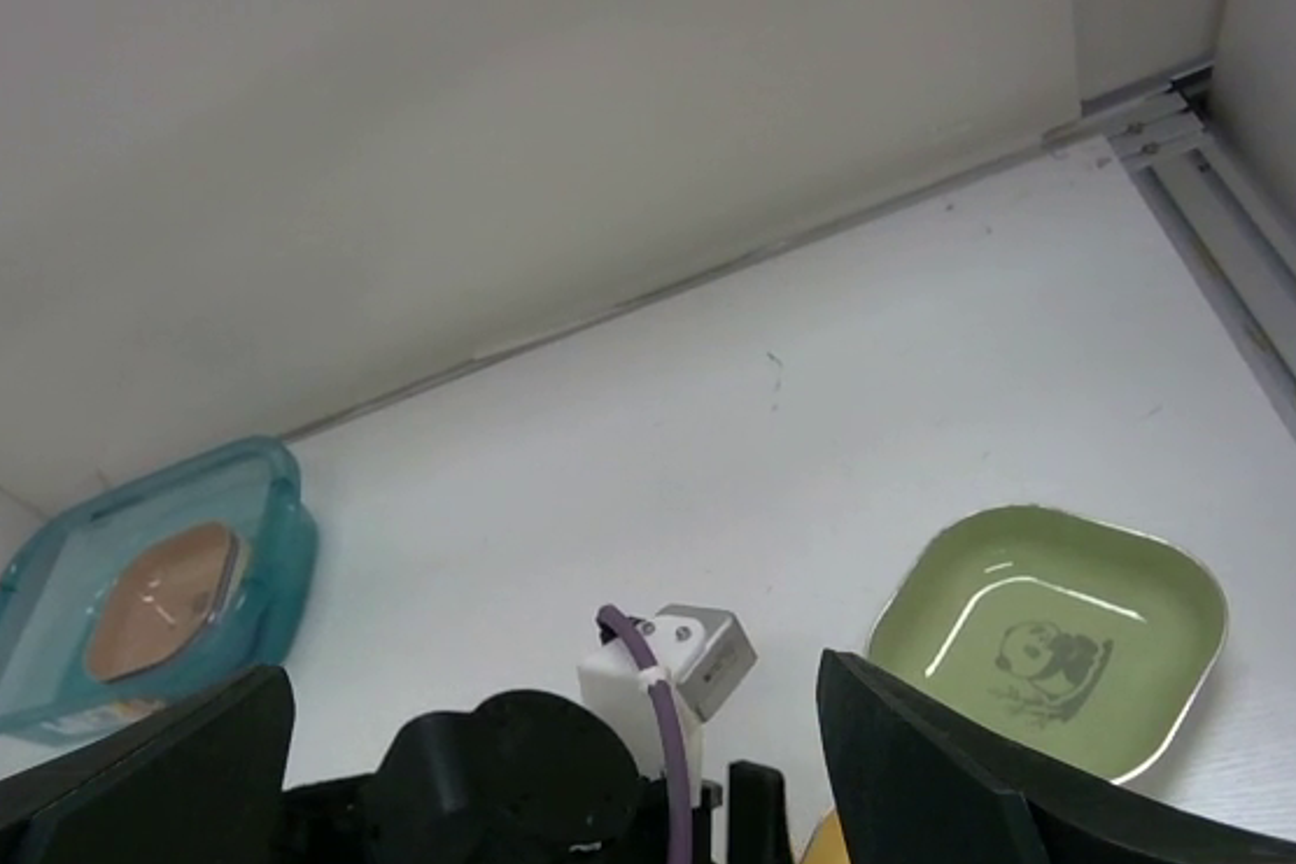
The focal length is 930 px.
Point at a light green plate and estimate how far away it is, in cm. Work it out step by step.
Pixel: (1064, 629)
Opposite edges: (921, 558), (1194, 694)
Apparent span = sqrt((1194 - 921)^2 + (694 - 558)^2) = 305 px
Real span: about 14.0 cm
Distance = focal length * real span / apparent span = 930 * 14.0 / 305 = 42.7 cm
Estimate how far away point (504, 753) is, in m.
0.258
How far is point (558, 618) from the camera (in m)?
0.631
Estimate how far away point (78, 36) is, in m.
0.654
